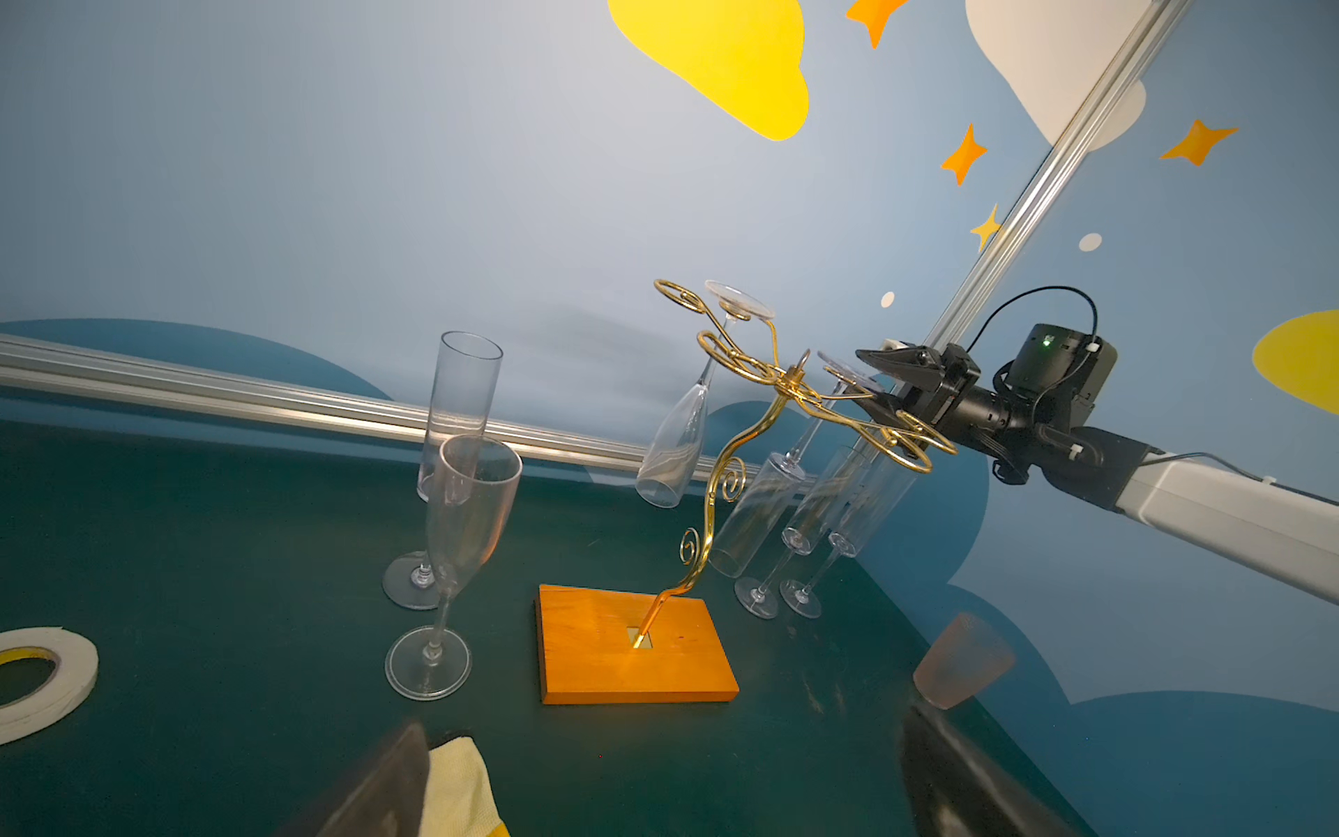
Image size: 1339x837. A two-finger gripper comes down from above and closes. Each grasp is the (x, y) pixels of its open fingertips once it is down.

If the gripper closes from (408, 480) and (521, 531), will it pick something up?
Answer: Yes

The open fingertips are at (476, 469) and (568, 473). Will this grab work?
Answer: No

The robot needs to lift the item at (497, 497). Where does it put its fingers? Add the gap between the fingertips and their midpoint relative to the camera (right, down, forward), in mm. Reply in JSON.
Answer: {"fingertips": [[417, 476], [527, 504]], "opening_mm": 74, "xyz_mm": [-130, 23, 328]}

